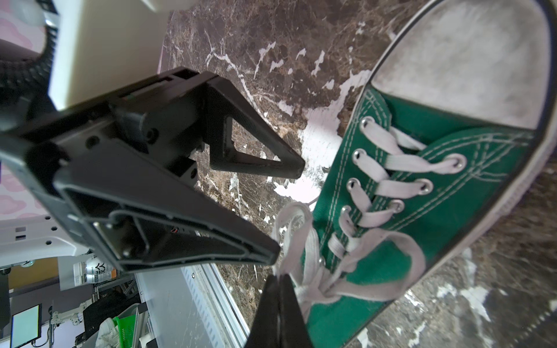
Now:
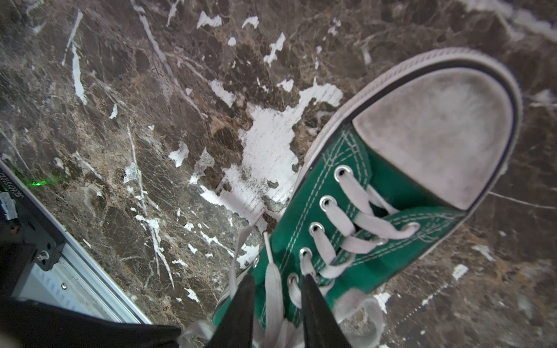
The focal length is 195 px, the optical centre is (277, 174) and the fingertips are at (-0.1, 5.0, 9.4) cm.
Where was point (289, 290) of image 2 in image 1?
[328, 241]
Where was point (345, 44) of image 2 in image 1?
[371, 35]
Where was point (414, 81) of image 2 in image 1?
[415, 25]
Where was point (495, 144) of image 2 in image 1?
[526, 38]
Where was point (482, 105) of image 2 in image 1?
[487, 10]
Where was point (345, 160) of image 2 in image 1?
[367, 112]
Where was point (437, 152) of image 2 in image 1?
[453, 72]
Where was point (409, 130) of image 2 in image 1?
[417, 64]
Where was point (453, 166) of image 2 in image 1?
[479, 79]
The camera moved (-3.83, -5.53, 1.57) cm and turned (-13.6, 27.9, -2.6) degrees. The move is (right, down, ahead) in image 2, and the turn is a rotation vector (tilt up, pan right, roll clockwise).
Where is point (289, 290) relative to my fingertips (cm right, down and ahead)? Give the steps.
Same point in image 1: (328, 241)
Lens distortion: small
With the camera's turn undone = (328, 241) rotated by (13.6, -27.9, 2.6) degrees = (229, 191)
Parallax in y = 191 - 290 = -99 px
Pixels from centre = 191 - 174 = 17 px
Depth = (focal length * move down - pixels from centre * move ahead) / parallax = (195 * (-5.53) - 17 * 1.57) / (-99) = (-1078.35 - 26.69) / (-99) = -1105.04 / (-99) = 11.2 cm
Right of the camera: about 0.7 cm
Down from the camera: about 6.2 cm
From the fingertips = (right, down, depth) - fingertips = (0.7, 6.2, 11.2) - (-0.1, 5.0, 9.4) = (0.8, 1.2, 1.8) cm
Between the fingers? no
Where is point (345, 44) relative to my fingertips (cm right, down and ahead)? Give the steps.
Same point in image 1: (371, 35)
Lens distortion: small
With the camera's turn undone = (371, 35) rotated by (13.6, -27.9, 2.6) degrees = (285, -22)
Parallax in y = -22 - 44 = -66 px
Pixels from centre = -22 - 174 = -196 px
Depth = (focal length * move down - pixels from centre * move ahead) / parallax = (195 * (-5.53) - (-196) * 1.57) / (-66) = (-1078.35 - (-307.72)) / (-66) = -770.63 / (-66) = 11.7 cm
Right of the camera: about 4.1 cm
Down from the camera: about -7.3 cm
From the fingertips = (right, down, depth) - fingertips = (4.1, -7.3, 11.7) - (-0.1, 5.0, 9.4) = (4.2, -12.3, 2.3) cm
Between the fingers? no
